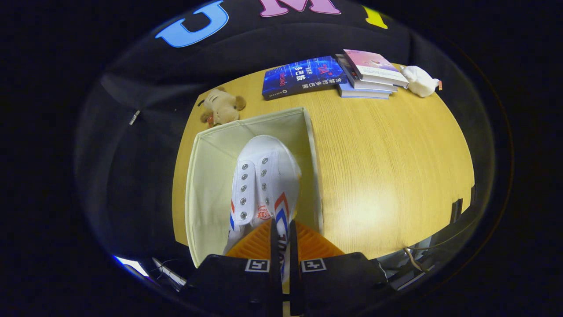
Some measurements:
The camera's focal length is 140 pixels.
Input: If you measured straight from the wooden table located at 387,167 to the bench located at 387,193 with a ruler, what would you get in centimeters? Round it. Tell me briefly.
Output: About 7 centimeters, straight-line.
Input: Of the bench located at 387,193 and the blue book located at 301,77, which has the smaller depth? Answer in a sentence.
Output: That would be the bench.
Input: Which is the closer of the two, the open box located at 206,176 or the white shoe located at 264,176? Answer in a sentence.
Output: That would be the white shoe.
